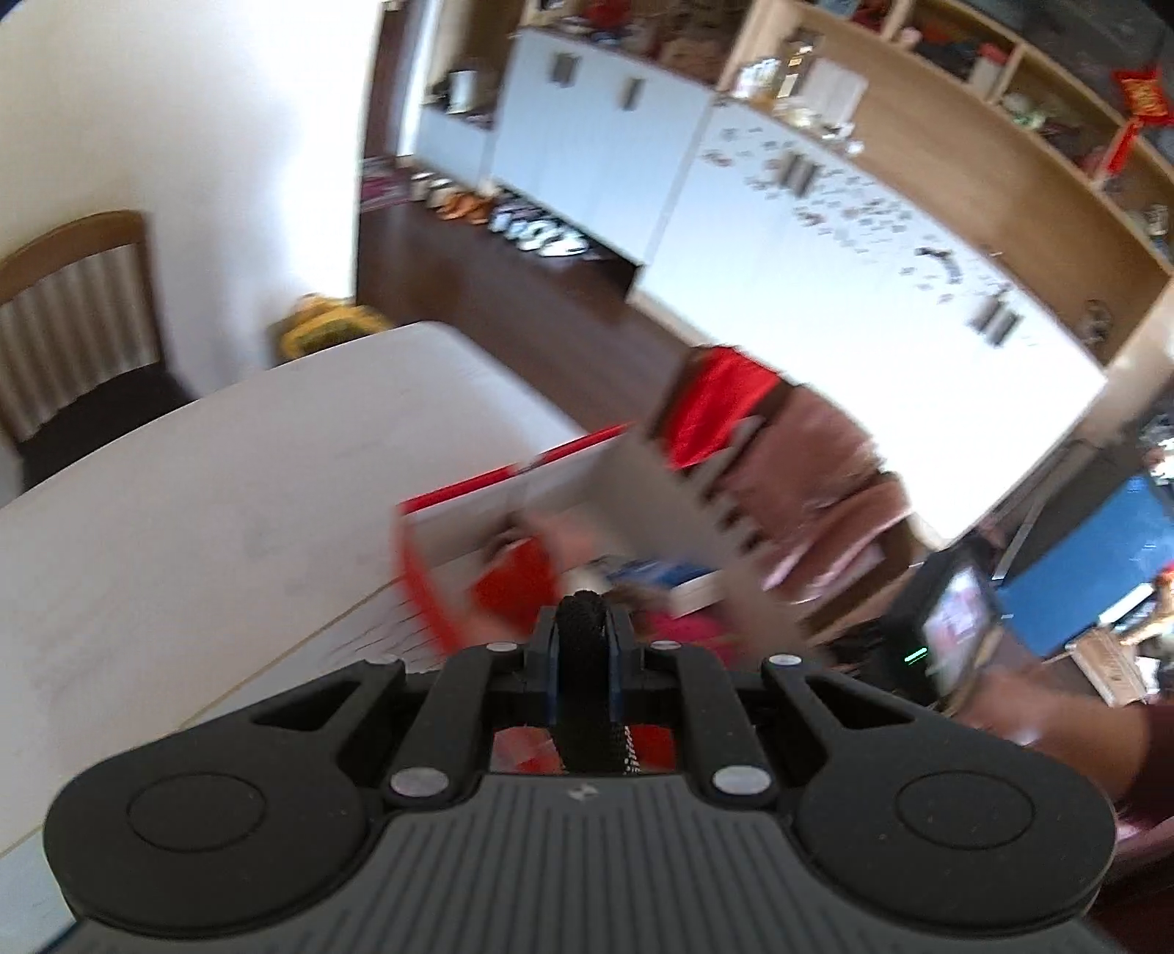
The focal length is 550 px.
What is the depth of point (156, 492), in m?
0.407
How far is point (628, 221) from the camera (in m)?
2.096
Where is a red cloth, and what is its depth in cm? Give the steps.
Location: (731, 382)
Opposite edges: (687, 389), (733, 428)
Span in pixels = √((733 - 687)² + (428 - 389)²) = 60 px
Real span ≈ 8.9 cm
Distance = focal length · real span / span in pixels = 550 · 8.9 / 60 = 81.6 cm
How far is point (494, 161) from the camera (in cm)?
233.9
